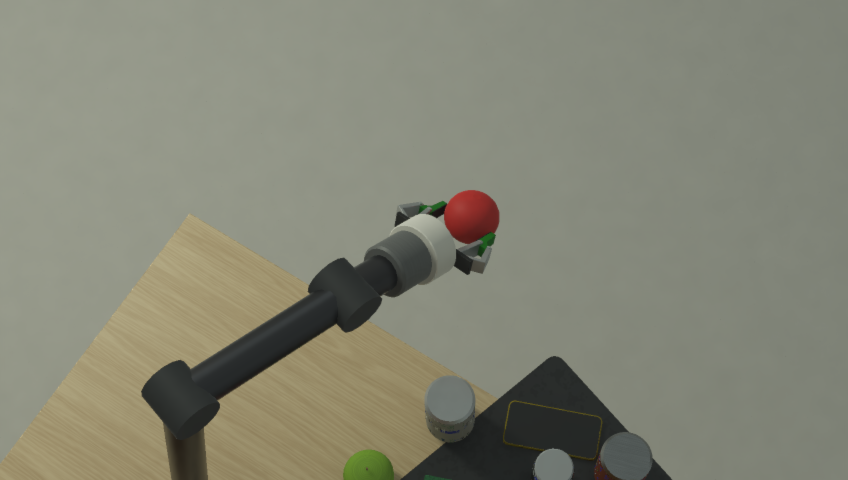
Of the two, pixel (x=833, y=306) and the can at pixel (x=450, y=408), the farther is pixel (x=833, y=306).
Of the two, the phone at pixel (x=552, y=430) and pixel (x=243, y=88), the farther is pixel (x=243, y=88).
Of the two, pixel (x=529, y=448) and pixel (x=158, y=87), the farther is pixel (x=158, y=87).
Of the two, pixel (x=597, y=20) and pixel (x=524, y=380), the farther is pixel (x=597, y=20).
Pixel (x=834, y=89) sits three hundred twenty centimetres from the camera.
